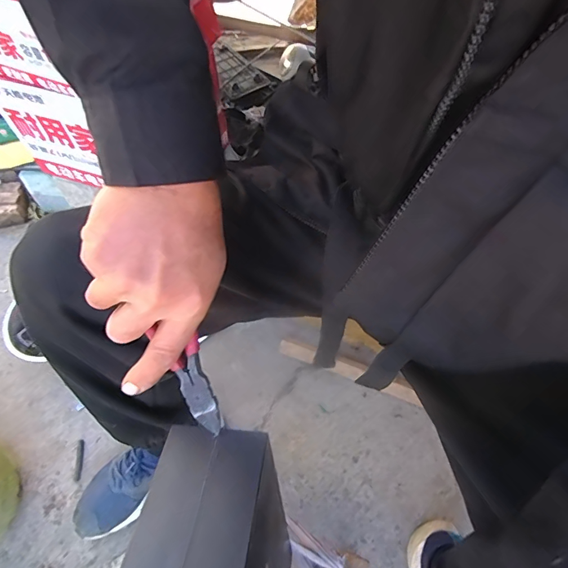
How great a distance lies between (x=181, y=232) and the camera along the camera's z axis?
0.810 feet

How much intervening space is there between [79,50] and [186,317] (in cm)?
15.6

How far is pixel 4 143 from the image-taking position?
3.413ft

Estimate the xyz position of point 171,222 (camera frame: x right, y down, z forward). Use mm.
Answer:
(-67, -37, 245)

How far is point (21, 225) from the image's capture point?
1002 millimetres

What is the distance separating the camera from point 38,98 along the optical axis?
23.90 inches

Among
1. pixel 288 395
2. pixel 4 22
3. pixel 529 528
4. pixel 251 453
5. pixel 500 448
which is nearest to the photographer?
pixel 529 528

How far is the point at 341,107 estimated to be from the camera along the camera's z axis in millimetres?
276

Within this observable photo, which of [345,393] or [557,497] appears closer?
[557,497]

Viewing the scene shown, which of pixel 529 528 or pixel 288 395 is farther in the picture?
pixel 288 395

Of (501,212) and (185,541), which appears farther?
(185,541)

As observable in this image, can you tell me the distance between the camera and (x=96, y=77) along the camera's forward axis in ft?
0.72

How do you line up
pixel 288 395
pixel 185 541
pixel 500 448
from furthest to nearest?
pixel 288 395 → pixel 500 448 → pixel 185 541

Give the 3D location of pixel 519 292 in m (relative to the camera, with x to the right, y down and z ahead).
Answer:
(0.112, 0.004, 0.195)

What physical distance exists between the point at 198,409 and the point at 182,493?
0.172 feet

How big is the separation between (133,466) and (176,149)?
0.56 meters

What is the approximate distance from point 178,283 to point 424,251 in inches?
5.60

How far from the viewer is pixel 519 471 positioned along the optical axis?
0.962 feet

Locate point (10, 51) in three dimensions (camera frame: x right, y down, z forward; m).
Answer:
(-0.367, -0.313, 0.551)

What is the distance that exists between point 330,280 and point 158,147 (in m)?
0.25

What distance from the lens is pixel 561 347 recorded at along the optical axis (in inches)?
7.43

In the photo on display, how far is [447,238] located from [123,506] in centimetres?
66.1

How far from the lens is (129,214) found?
23.8cm
